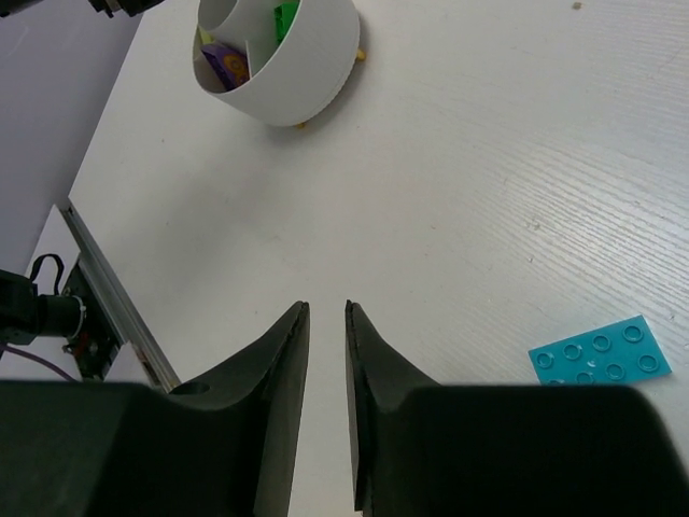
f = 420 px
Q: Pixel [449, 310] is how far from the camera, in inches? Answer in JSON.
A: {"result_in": 12.2}
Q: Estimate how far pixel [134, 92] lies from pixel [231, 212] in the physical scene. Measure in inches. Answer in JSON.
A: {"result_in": 15.0}
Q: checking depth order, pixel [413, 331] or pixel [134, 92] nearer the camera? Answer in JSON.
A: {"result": "pixel [413, 331]"}
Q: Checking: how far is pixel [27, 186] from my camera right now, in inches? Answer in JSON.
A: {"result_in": 30.7}
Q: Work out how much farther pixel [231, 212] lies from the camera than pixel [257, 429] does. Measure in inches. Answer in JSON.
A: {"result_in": 16.6}
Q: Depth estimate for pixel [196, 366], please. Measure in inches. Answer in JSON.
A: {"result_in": 18.8}
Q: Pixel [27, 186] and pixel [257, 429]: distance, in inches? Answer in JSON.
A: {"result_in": 37.0}
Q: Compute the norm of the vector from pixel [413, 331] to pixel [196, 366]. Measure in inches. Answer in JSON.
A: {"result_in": 10.9}
